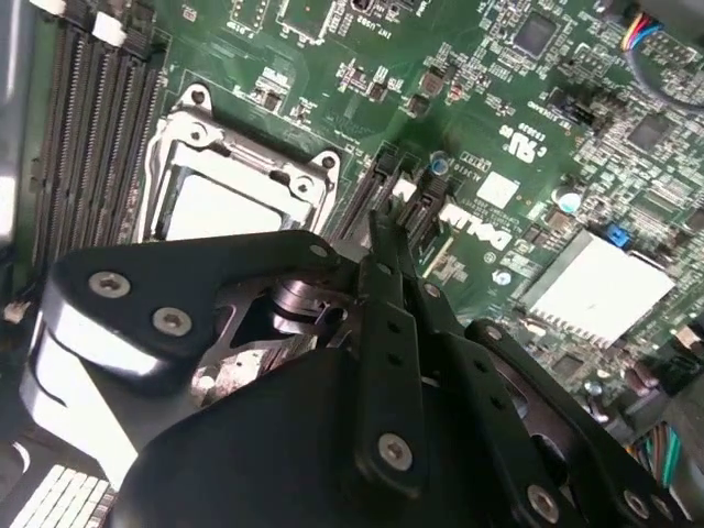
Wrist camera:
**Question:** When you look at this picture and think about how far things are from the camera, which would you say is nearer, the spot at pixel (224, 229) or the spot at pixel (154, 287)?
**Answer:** The spot at pixel (154, 287) is closer.

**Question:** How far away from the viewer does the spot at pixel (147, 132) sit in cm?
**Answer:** Estimated at 17.4 centimetres.

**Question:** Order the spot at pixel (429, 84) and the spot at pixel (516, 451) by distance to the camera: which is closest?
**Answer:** The spot at pixel (516, 451), I think.

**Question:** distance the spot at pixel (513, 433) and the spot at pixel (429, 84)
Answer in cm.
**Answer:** Just about 12.6 centimetres.

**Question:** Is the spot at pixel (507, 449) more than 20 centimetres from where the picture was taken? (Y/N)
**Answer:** N

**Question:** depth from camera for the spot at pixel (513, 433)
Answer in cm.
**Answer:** 7.9 centimetres.

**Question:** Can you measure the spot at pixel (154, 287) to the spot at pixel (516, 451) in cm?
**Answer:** Close to 7.1 centimetres.

